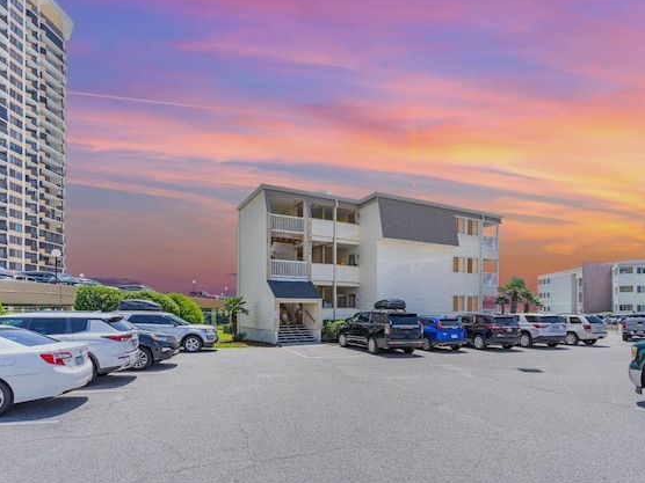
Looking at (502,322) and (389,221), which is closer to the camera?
(502,322)

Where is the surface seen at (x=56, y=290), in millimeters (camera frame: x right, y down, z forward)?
(-22039, 4032, 39567)

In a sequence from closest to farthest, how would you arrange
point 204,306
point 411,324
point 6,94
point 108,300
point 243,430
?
point 243,430, point 411,324, point 108,300, point 204,306, point 6,94

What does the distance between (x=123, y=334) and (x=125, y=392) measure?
194 centimetres

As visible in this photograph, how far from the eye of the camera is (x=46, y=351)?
8391 millimetres

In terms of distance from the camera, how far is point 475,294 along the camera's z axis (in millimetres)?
33808

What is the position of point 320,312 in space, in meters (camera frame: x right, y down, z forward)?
(-0.09, 4.07, 27.17)

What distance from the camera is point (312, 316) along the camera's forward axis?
27694 millimetres

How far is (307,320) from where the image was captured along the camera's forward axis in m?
28.1

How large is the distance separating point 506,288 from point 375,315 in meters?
48.1

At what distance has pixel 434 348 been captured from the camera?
22.2 metres

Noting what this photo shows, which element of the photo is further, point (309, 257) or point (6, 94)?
point (6, 94)

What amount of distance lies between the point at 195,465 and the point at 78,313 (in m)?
8.29

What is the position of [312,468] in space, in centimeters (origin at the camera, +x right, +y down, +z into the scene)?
(-11, 266, 551)

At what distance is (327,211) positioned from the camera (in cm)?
3279

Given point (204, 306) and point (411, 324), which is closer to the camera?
point (411, 324)

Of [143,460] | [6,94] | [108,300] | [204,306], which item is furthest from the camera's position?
[6,94]

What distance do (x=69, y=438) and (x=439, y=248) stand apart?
28229 millimetres

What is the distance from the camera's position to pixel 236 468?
18.3 ft

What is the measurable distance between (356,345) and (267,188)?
10.8 m

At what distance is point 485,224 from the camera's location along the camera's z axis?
35202 mm

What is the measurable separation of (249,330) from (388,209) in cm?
1164

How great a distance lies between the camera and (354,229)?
3112 cm
